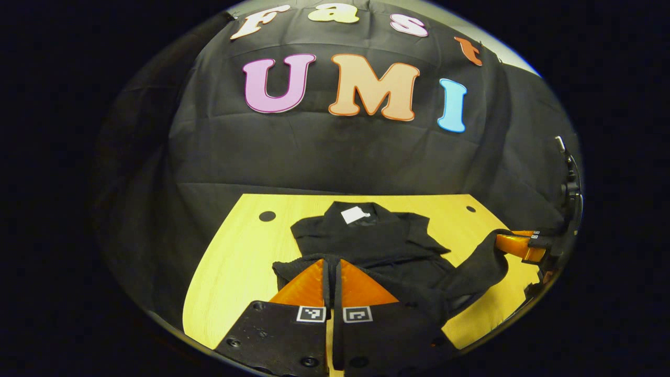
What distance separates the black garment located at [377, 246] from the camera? 33.9 cm
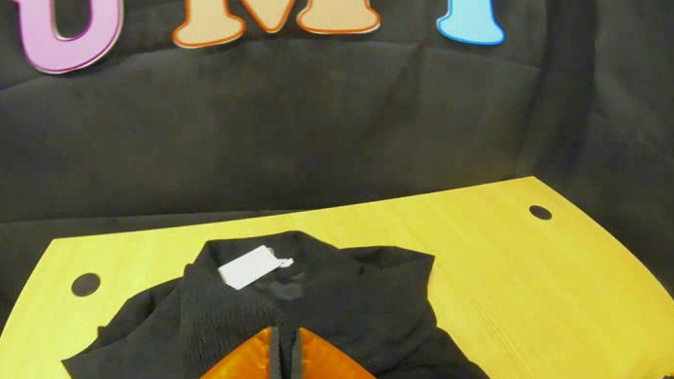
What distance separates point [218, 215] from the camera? 58.6 cm
